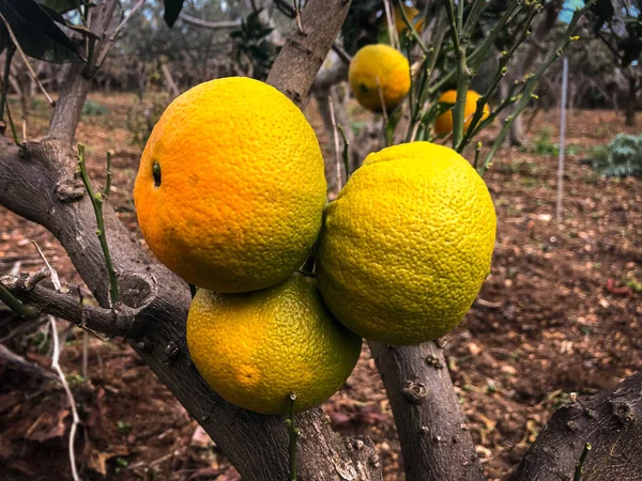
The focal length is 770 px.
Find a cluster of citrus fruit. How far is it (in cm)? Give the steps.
Location: (275, 222)
Endpoints: (137, 184), (471, 303)
Span in pixels = √((471 - 137)² + (303 - 184)²) = 355 px
Real span ≈ 13.8 cm
Depth = focal length · real span / span in pixels = 770 · 13.8 / 355 = 29.9 cm
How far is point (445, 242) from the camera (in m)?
0.296
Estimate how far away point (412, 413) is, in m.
0.437
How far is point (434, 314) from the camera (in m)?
0.305
